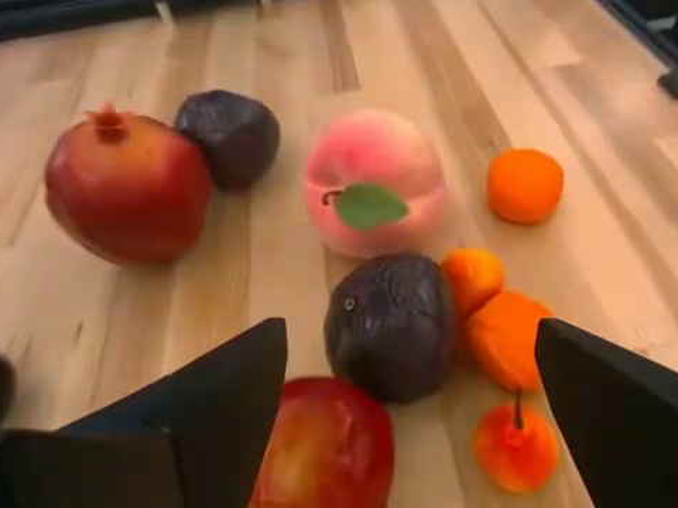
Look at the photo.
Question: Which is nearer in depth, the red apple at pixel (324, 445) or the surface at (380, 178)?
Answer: The red apple at pixel (324, 445)

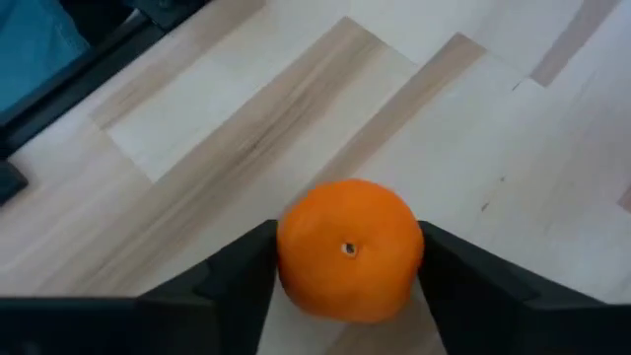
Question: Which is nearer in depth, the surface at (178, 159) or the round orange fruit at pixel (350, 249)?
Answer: The round orange fruit at pixel (350, 249)

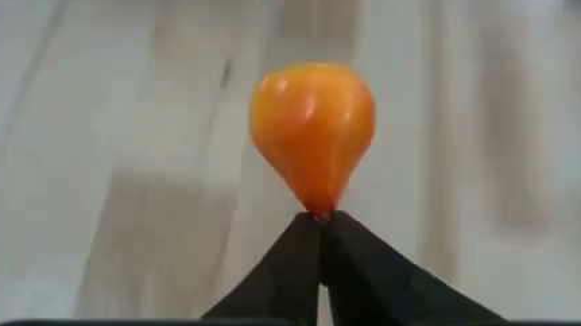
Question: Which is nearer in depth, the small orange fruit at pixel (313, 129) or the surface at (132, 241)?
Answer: The small orange fruit at pixel (313, 129)

